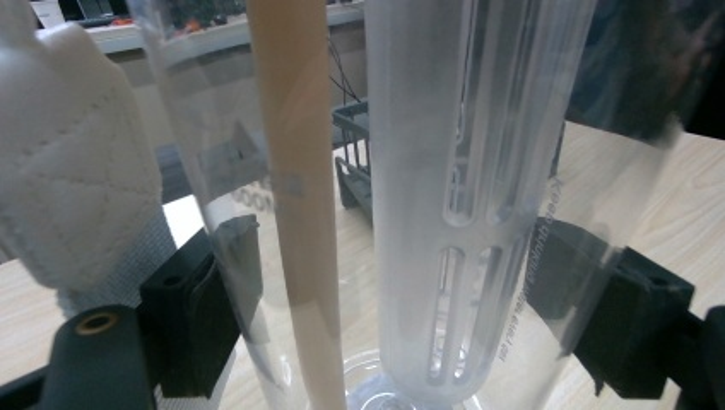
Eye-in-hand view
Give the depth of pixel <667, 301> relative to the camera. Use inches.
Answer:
approximately 2.5 inches
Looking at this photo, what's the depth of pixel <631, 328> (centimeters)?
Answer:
approximately 6.8 centimeters
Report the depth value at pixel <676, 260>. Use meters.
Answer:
approximately 0.271 meters
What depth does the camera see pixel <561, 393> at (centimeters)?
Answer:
approximately 19.7 centimeters
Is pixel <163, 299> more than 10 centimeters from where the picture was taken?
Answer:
nope
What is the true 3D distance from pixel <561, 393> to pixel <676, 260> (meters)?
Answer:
approximately 0.157 meters
